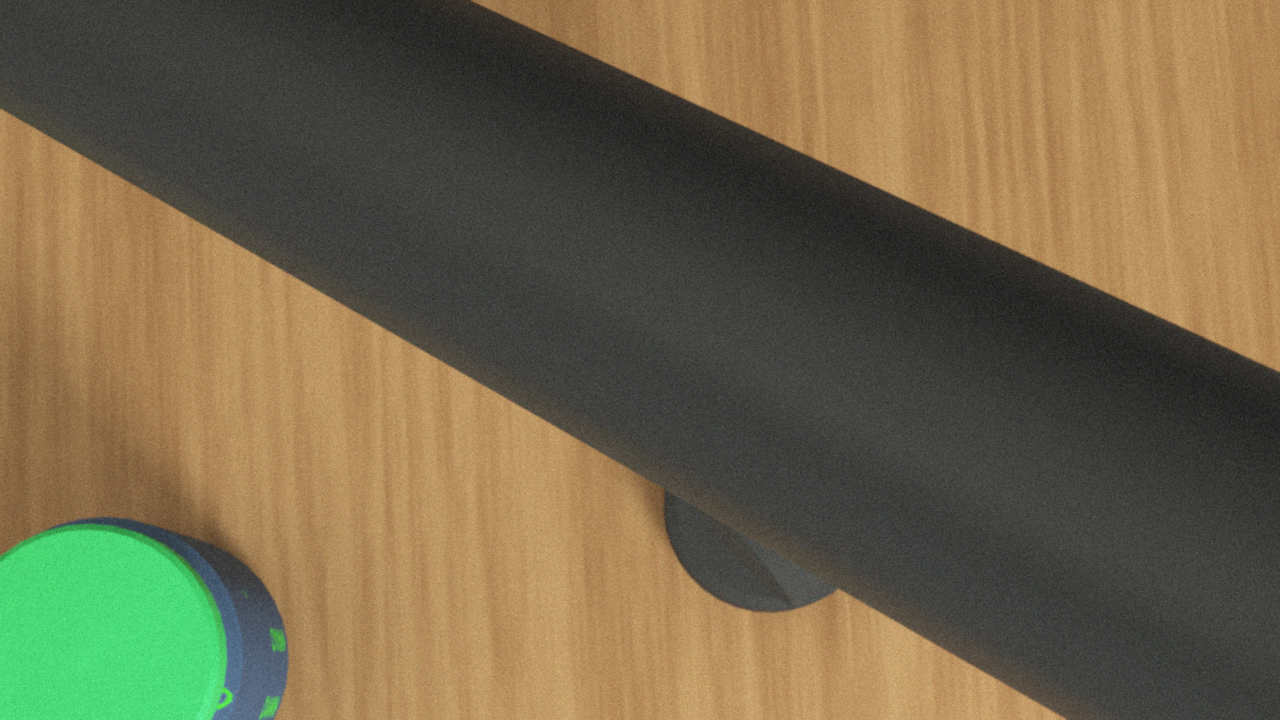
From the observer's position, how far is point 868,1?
0.756 m

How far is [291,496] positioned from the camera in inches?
28.62

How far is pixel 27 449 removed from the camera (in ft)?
2.394

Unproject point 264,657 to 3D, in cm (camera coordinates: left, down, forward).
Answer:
(12.4, 9.8, 66.6)

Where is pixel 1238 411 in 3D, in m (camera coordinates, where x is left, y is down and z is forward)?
(-0.060, 0.005, 0.203)

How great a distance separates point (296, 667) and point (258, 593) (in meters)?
0.041

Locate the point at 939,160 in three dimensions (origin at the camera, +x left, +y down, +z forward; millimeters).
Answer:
(-111, -74, 746)

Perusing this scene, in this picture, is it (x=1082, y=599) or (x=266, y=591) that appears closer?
(x=1082, y=599)

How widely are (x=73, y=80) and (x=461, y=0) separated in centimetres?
5.5

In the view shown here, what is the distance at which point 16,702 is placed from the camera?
0.608 metres

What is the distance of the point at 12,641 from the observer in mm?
611

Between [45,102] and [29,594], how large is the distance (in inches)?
14.33

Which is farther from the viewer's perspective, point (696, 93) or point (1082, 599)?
point (696, 93)

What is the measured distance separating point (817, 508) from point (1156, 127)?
22.28 inches

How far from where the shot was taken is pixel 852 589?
0.744 ft

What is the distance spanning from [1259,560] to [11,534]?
60.4cm

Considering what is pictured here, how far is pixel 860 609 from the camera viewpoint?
2.365 feet

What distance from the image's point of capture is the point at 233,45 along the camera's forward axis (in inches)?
10.17

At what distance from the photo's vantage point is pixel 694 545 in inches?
27.14

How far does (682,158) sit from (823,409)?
3.7 cm
